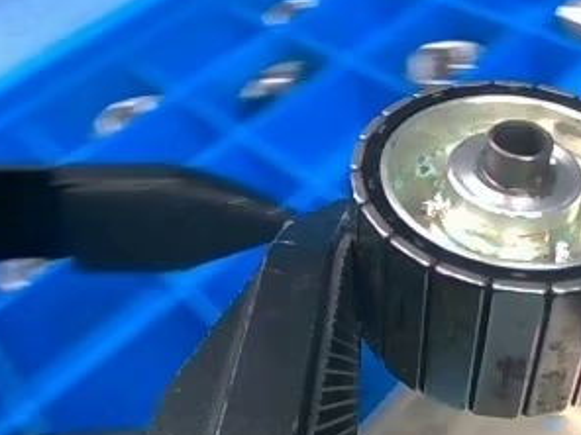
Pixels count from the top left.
The point at column 230, row 161 and the metal roller @ column 503, row 241: which one is nearer to the camera?
Answer:
The metal roller @ column 503, row 241
Find the depth of the point at column 501, row 240.
Answer:
0.078 meters
How far does the camera sit from the point at column 499, row 375?
Answer:
0.081 meters
Estimate depth: the point at column 540, row 369.
Answer:
0.080 meters
In this photo, does the point at column 448, row 42 lie less than 0.5 meters from the point the shot was taken from? Write 1 for yes and 0 for no.
Answer:
1
How far off is the point at column 466, row 140 from whoever took this picture?
Answer:
0.087 meters
Could you estimate how far the point at column 344, row 428 is from the camera?
Answer:
0.074 meters
What is the direct line distance between the point at column 501, row 240 and the point at column 540, row 369?
Answer:
0.014 meters
